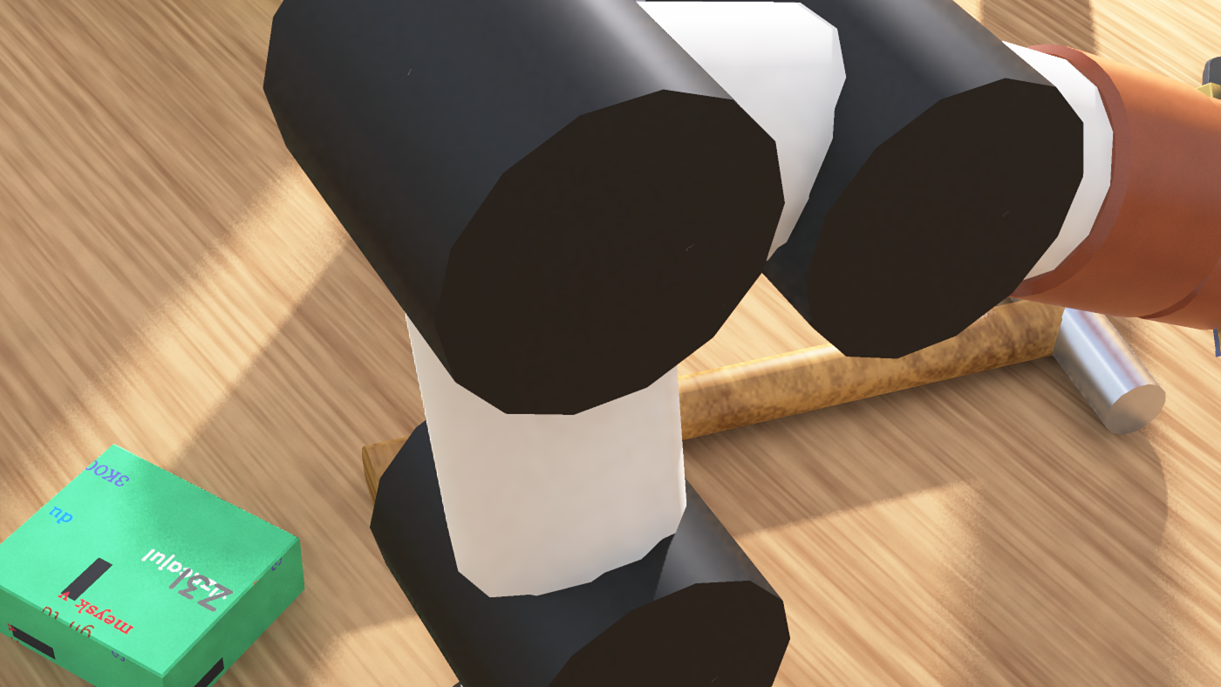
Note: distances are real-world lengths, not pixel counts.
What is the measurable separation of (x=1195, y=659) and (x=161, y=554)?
1.215 feet

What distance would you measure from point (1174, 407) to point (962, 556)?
0.421 feet

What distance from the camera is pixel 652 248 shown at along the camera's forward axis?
1.458 ft

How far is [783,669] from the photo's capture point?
0.73 m

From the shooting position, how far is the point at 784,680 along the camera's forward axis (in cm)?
73.0

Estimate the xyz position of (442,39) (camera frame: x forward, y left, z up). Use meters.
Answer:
(0.435, 0.035, 0.064)

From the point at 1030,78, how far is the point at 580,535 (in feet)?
0.52

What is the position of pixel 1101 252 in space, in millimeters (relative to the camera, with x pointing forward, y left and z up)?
(569, -135, 25)

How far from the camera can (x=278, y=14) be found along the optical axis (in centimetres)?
47.1

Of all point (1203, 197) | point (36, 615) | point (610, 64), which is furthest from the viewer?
point (36, 615)

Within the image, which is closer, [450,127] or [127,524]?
[450,127]

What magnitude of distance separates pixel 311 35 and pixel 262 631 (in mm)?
329

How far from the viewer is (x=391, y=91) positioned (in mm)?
437

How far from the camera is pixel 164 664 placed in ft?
2.26

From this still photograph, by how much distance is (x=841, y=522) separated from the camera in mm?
786

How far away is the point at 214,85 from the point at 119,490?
0.29 m

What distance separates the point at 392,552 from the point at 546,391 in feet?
0.49

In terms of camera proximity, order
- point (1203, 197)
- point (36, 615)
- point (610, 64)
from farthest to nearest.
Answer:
point (36, 615), point (1203, 197), point (610, 64)

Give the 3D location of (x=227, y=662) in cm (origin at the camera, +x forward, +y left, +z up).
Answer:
(72.1, 13.4, -11.1)

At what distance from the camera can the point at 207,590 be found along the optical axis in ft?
2.34

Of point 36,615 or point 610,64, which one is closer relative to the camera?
point 610,64

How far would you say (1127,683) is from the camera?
2.408 ft

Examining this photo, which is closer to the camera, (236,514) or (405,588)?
(405,588)
